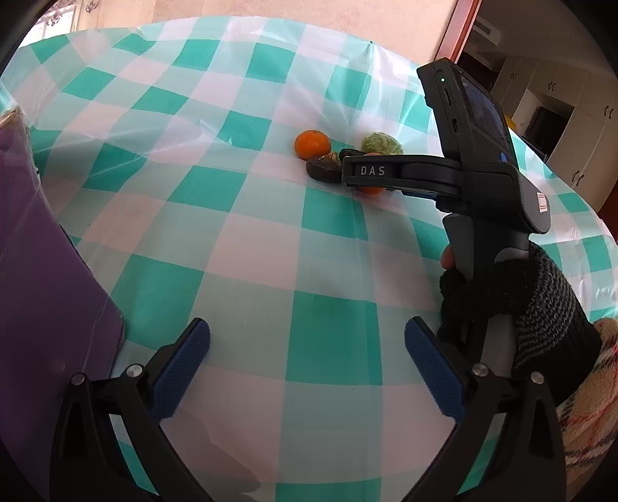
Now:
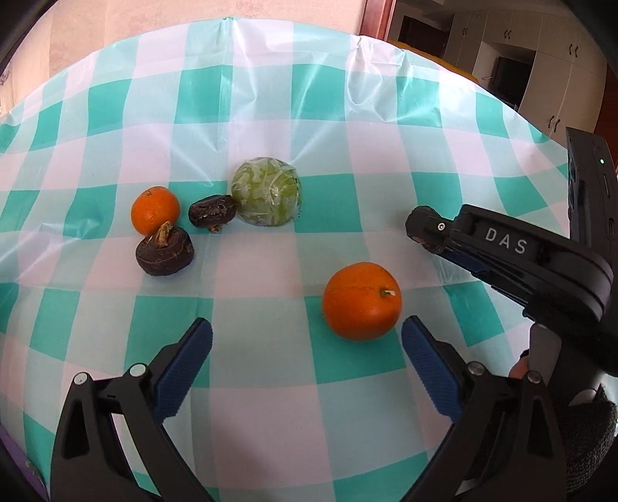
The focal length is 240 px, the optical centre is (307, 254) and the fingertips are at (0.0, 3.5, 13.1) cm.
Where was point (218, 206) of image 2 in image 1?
[362, 155]
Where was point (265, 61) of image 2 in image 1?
[389, 81]
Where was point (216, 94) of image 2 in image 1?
[358, 90]
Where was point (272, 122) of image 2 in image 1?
[387, 121]
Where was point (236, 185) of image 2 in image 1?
[370, 145]
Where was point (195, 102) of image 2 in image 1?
[342, 90]
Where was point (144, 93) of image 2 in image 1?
[306, 67]
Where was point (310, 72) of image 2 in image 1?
[414, 97]
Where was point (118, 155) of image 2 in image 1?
[274, 101]
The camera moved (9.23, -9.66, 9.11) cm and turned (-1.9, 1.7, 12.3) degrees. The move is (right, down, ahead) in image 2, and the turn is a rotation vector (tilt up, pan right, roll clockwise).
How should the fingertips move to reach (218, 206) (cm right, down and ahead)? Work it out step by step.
Same point in image 1: (362, 155)
Lens distortion: too large to triangulate
Estimated depth ≈ 16.2 cm
Right of the camera ≈ -6.4 cm
Down from the camera ≈ -3.5 cm
Offset = (right, down, depth) − fingertips = (-6.4, -3.5, 16.2) − (0.0, 3.5, 13.1) = (-6.4, -7.0, 3.1) cm
Between the fingers? no
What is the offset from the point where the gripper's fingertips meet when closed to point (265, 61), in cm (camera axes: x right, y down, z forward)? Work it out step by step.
Same point in image 1: (389, 81)
Lens distortion: too large to triangulate
Estimated depth ≈ 16.2 cm
Right of the camera ≈ -3.8 cm
Down from the camera ≈ -17.5 cm
Offset = (right, down, depth) − fingertips = (-3.8, -17.5, 16.2) − (0.0, 3.5, 13.1) = (-3.8, -21.0, 3.1) cm
Between the fingers? no
